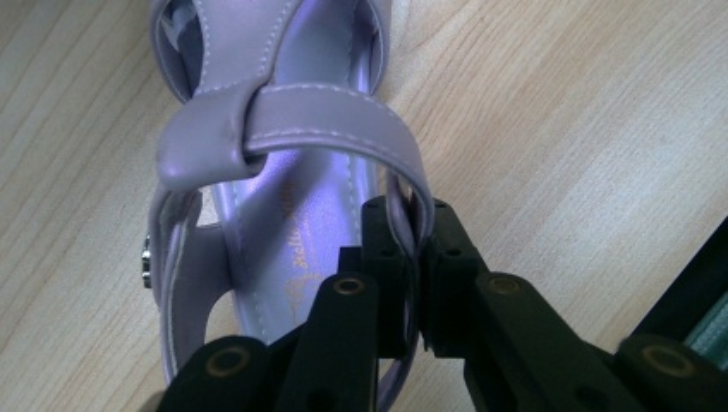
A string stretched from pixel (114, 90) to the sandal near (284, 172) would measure 0.072 m.
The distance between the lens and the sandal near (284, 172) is 0.118 m.
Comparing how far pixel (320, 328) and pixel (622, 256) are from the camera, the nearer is pixel (320, 328).
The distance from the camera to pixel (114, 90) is 0.132 m.
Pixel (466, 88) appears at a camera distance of 0.135 m.
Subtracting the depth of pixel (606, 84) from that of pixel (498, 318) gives -0.073 m.
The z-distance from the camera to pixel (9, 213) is 0.136 m.
